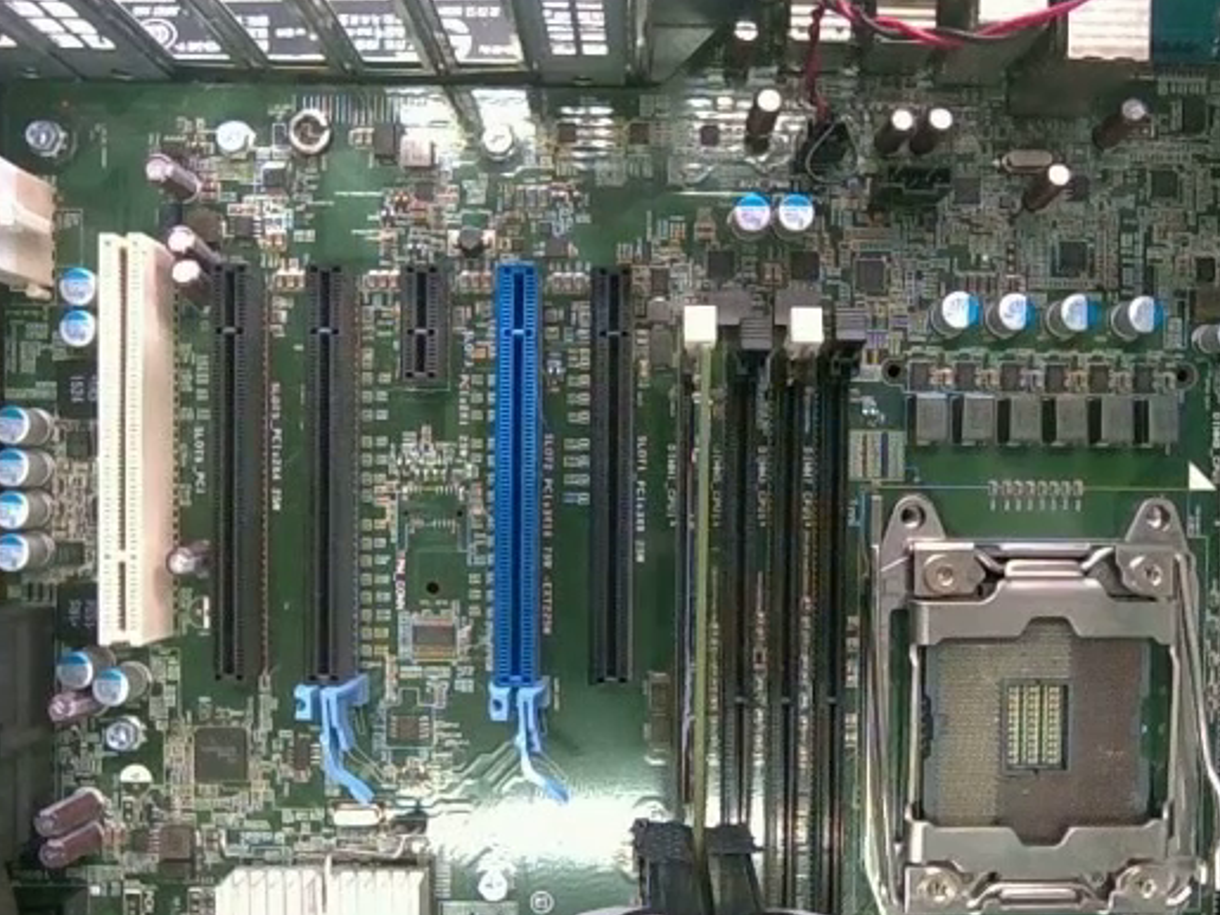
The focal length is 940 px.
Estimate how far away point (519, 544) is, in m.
0.202
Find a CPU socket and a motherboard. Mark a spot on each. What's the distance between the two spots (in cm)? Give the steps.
CPU socket: at (1038, 762), depth ~ 20.9 cm
Motherboard: at (553, 472), depth ~ 20.8 cm
Difference across the image ~ 12.7 cm
Depth difference = 20.9 - 20.8 = 0.1 cm
Total distance = sqrt(difference across the image**2 + depth difference**2) = sqrt(12.7**2 + 0.1**2) = 12.7 cm
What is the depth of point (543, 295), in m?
0.208
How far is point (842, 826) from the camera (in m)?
0.210
